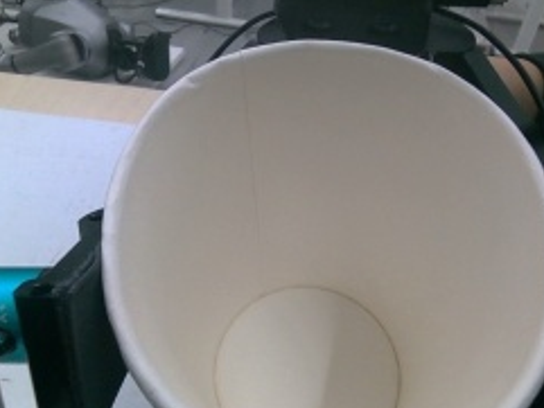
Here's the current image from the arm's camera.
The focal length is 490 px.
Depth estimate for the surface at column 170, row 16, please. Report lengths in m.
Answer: around 2.603 meters
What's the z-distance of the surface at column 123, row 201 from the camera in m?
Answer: around 0.080 meters
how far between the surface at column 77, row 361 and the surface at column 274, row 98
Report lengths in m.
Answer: around 0.059 meters
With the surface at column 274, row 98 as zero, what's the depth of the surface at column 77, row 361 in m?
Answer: around -0.027 meters
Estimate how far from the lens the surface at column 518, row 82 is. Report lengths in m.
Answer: around 0.248 meters
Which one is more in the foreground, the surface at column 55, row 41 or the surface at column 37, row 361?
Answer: the surface at column 37, row 361
